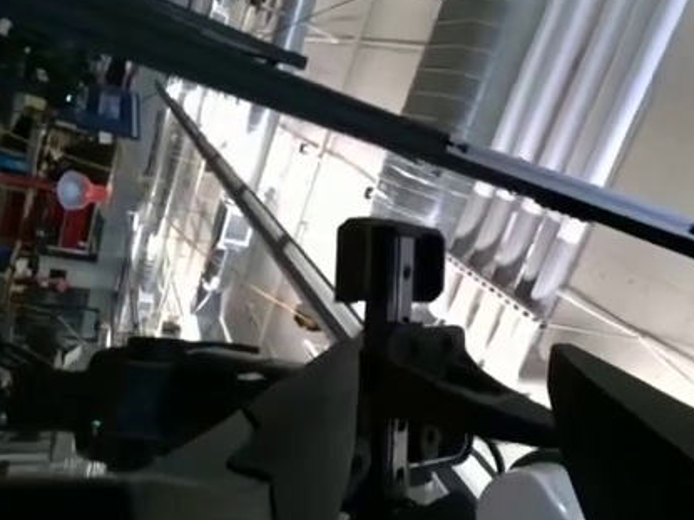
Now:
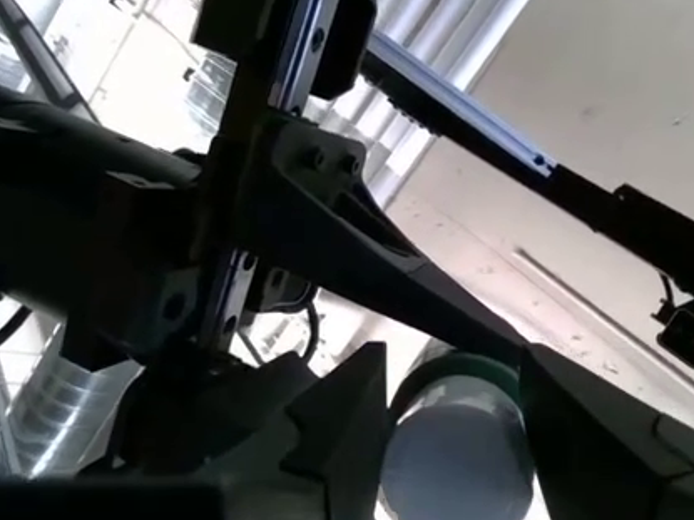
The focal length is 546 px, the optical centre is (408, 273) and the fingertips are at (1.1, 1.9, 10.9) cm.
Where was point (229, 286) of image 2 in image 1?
[392, 445]
